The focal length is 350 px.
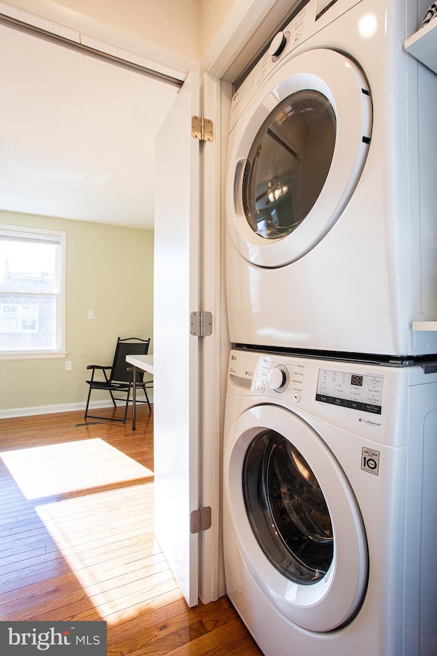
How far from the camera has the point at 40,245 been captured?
4082mm

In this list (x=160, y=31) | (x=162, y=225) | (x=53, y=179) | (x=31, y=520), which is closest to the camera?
(x=160, y=31)

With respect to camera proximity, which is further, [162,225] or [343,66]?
[162,225]

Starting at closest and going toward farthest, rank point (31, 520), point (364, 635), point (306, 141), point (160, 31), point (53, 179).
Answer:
point (364, 635), point (306, 141), point (160, 31), point (31, 520), point (53, 179)

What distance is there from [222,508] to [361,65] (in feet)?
4.56

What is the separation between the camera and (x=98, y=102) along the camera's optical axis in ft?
6.52

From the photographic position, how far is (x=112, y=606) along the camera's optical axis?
129cm

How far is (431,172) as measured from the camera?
2.37ft

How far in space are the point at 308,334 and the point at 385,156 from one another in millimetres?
416

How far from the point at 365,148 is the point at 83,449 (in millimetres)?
3017

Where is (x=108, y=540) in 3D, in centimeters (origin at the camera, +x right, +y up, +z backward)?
(-55, -106, -172)

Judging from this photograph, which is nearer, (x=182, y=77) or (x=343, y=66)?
(x=343, y=66)

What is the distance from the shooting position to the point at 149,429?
3.49 meters

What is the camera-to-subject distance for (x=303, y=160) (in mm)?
918

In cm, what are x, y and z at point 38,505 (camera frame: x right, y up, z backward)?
(-108, -106, -207)

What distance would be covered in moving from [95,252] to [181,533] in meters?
3.73

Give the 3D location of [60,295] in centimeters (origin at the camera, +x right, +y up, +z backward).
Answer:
(-189, 39, -414)

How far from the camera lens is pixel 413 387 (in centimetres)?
68

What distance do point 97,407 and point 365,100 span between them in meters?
4.30

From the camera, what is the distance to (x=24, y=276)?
13.2ft

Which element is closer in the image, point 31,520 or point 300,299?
point 300,299

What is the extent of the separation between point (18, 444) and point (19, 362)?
1.19 meters

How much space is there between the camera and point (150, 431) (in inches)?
136
